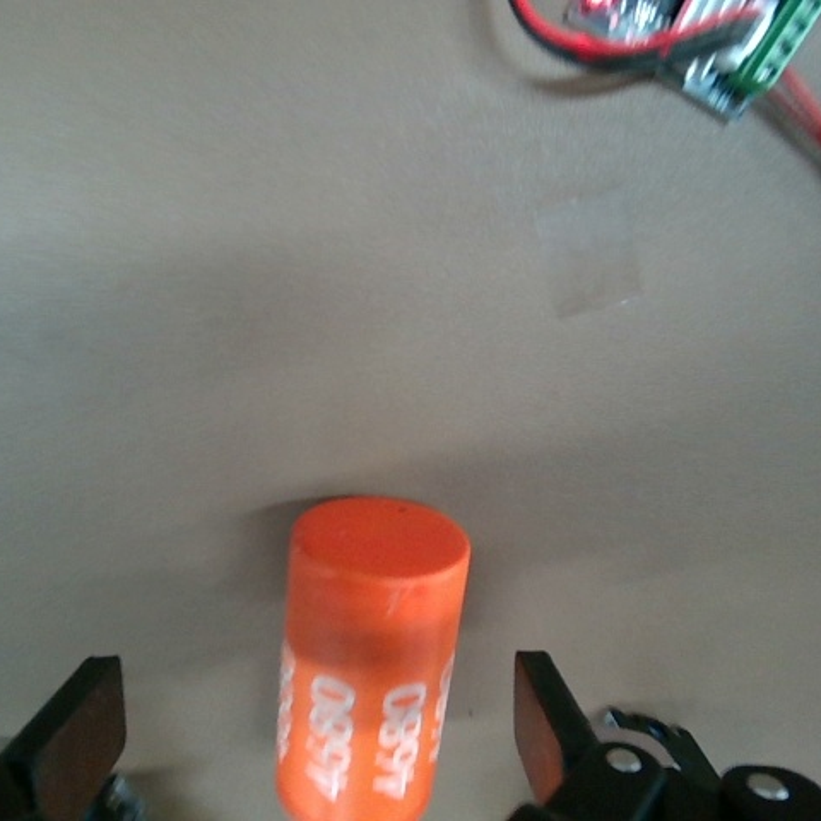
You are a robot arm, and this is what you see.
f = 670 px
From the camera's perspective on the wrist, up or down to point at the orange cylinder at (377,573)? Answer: up
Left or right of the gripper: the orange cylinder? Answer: right
